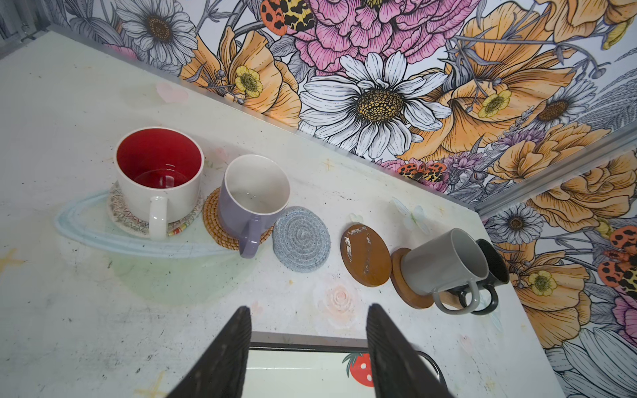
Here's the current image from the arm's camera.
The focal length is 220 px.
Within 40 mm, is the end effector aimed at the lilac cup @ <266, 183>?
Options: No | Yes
No
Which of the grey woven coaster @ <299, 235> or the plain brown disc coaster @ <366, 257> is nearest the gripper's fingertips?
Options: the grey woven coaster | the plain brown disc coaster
the grey woven coaster
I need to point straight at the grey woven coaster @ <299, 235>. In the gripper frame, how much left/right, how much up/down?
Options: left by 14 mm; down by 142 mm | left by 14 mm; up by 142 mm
left by 14 mm; down by 142 mm
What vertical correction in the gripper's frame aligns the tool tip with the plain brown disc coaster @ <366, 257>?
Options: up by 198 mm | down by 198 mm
down by 198 mm
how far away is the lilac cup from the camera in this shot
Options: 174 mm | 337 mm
337 mm
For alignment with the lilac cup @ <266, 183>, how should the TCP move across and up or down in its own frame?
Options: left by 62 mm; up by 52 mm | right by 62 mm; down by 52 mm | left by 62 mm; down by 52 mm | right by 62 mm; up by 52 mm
left by 62 mm; down by 52 mm
